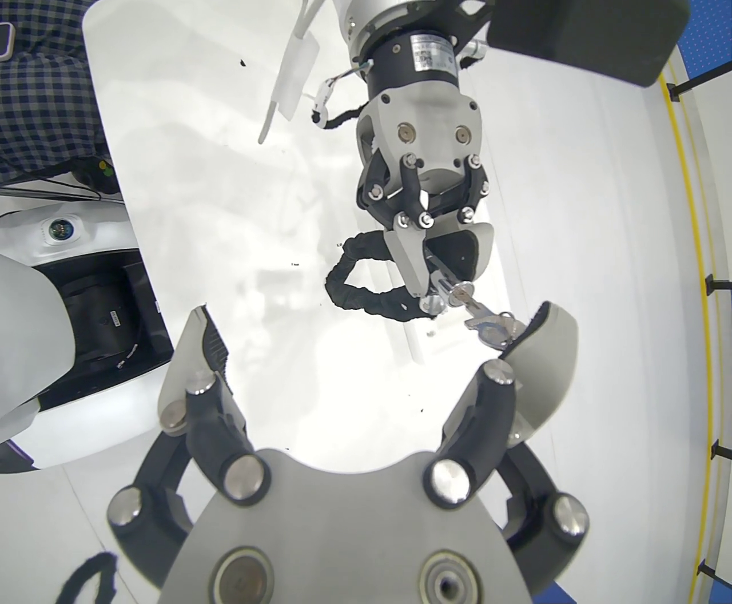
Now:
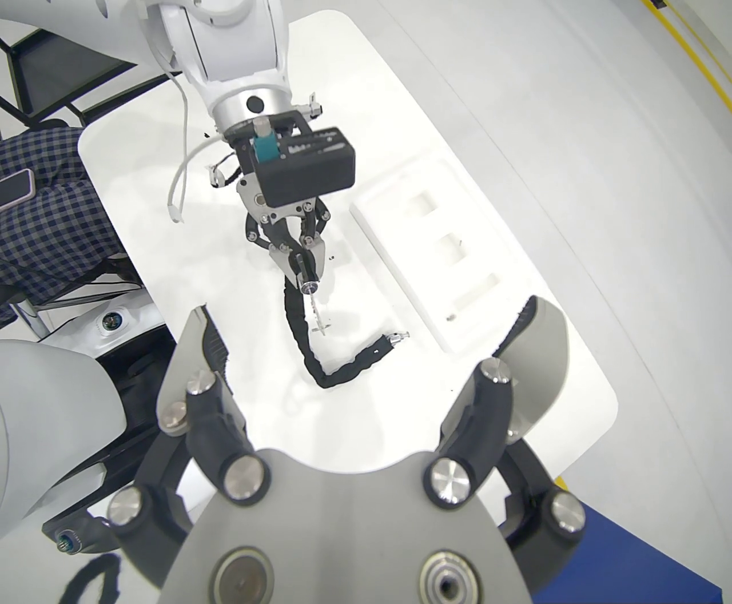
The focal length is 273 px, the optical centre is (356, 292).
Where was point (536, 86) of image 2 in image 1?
[549, 131]
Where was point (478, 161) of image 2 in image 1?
hidden
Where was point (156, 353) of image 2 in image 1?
[102, 277]
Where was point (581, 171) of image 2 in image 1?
[556, 223]
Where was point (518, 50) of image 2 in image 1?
[547, 90]
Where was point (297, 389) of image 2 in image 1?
[271, 365]
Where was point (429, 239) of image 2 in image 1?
hidden
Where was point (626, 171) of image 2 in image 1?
[591, 236]
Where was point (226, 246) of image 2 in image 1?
[234, 197]
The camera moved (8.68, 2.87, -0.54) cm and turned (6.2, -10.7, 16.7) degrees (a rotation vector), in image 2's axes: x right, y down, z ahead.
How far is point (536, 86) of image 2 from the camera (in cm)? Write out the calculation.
Match in image 1: (549, 131)
Lens distortion: too large to triangulate
Depth by eye ≈ 128.5 cm
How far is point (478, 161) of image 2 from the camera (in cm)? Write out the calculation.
Match in image 1: hidden, so can't triangulate
Depth by eye ≈ 120.5 cm
